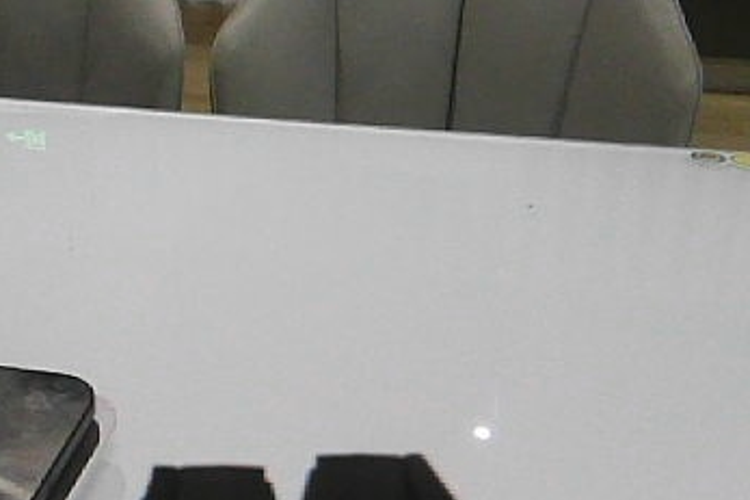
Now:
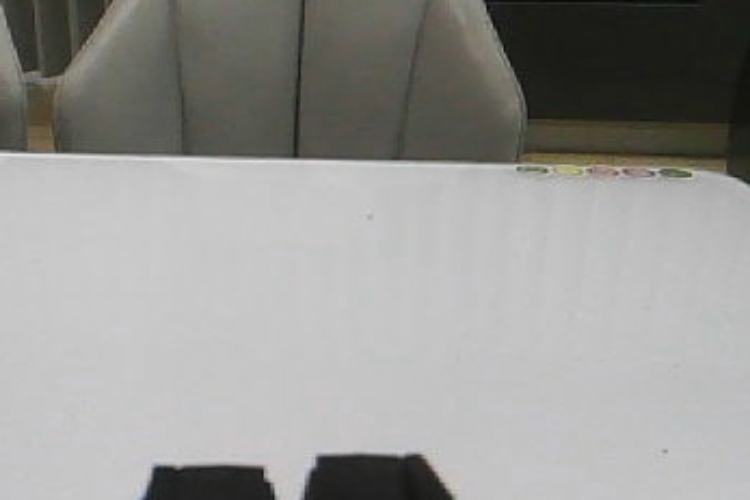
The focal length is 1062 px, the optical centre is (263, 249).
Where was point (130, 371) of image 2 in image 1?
[286, 368]
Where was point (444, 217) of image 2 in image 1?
[609, 209]
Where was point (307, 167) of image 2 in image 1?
[467, 142]
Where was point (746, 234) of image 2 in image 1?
out of view
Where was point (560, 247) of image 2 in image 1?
[735, 252]
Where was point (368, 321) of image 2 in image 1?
[526, 328]
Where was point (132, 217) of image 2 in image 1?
[288, 192]
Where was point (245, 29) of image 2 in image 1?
out of view
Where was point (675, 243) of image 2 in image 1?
out of view
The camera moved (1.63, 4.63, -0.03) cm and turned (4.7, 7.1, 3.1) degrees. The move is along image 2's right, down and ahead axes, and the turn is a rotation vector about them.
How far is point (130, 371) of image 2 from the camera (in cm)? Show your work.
Same point in image 1: (286, 368)
Lens distortion: small
Without the rotation = (286, 368) rotated by (-4.7, -7.1, -3.1) degrees = (162, 460)
Parallax in y = 460 - 371 = 89 px
Pixels from centre = 460 - 249 = 211 px
Depth = (focal length × move down - pixels from centre × move ahead) / parallax = (1062 × 4.63 - 211 × (-0.03)) / 89 = (4917.06 - (-6.33)) / 89 = 4923.39 / 89 = 55.3 cm
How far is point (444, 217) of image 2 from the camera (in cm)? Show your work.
Same point in image 1: (609, 209)
Lens distortion: small
Without the rotation = (609, 209) rotated by (-4.7, -7.1, -3.1) degrees = (468, 282)
Parallax in y = 282 - 217 = 65 px
Pixels from centre = 282 - 249 = 33 px
Depth = (focal length × move down - pixels from centre × move ahead) / parallax = (1062 × 4.63 - 33 × (-0.03)) / 65 = (4917.06 - (-0.99)) / 65 = 4918.05 / 65 = 75.7 cm
